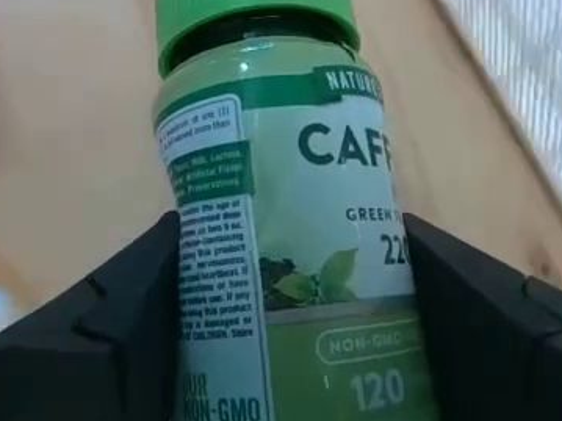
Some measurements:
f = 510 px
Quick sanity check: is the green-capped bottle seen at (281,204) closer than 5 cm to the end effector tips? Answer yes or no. yes
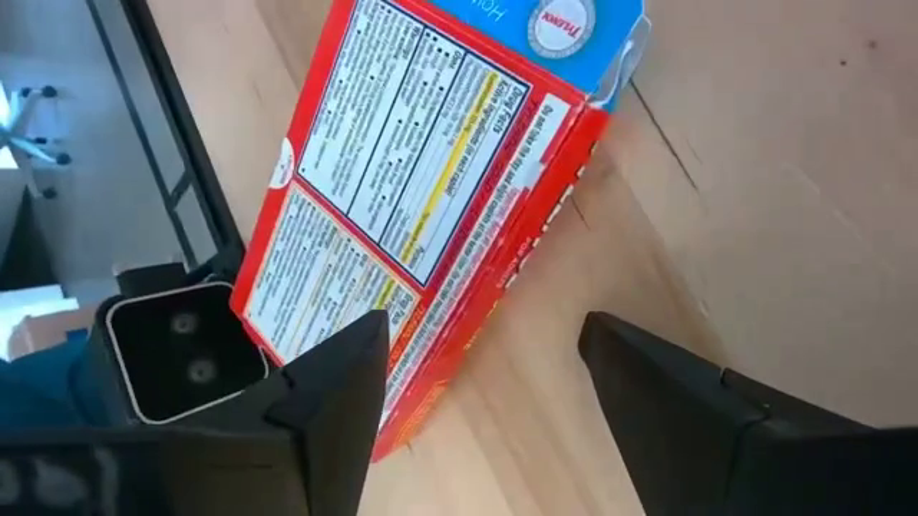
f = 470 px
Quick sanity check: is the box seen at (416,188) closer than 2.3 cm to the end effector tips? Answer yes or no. no
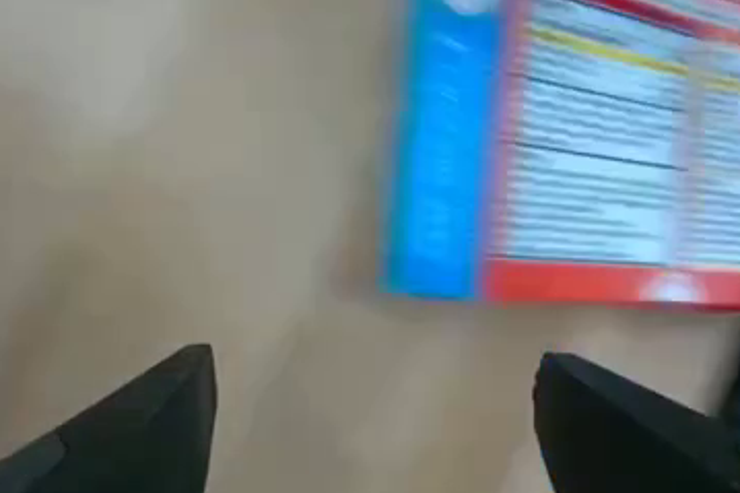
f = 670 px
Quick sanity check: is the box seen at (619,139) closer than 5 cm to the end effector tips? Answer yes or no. no
